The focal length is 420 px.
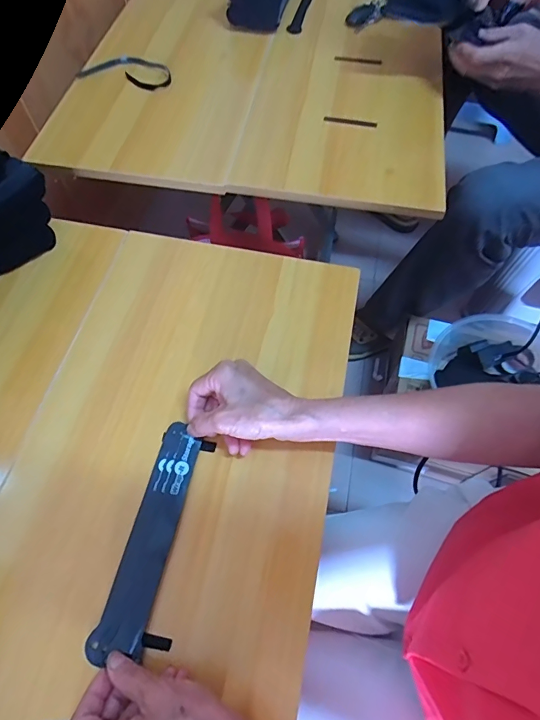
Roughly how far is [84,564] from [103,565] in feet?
0.06

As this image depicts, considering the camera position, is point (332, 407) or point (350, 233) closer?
point (332, 407)

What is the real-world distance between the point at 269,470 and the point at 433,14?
0.69 metres

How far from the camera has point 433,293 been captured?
75.2 centimetres

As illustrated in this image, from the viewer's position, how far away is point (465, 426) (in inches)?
13.12

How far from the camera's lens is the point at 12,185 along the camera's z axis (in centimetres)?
45.1

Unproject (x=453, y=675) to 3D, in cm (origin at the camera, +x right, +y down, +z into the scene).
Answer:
(13.3, 23.0, 30.4)

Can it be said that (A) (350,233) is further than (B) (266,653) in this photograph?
Yes

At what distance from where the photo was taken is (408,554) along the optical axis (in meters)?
0.43

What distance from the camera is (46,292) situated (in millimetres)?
534

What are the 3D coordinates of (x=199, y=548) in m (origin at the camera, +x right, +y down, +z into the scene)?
(-0.062, 0.163, 0.363)

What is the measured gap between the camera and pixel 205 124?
0.70 meters

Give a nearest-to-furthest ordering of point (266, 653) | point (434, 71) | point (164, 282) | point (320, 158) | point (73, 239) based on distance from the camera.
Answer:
point (266, 653) < point (164, 282) < point (73, 239) < point (320, 158) < point (434, 71)

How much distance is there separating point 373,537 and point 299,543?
109 millimetres

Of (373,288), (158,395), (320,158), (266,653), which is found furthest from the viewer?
(373,288)

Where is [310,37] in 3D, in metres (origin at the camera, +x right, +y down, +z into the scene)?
(0.070, -0.559, 0.724)

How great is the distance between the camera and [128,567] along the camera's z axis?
358mm

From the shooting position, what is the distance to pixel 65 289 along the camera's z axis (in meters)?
0.55

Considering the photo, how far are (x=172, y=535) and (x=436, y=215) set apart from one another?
49.9cm

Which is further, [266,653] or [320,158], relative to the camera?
[320,158]

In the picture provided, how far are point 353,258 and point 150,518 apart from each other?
95.0 cm

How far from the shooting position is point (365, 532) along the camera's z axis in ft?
1.44

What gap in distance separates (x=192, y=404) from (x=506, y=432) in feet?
0.89
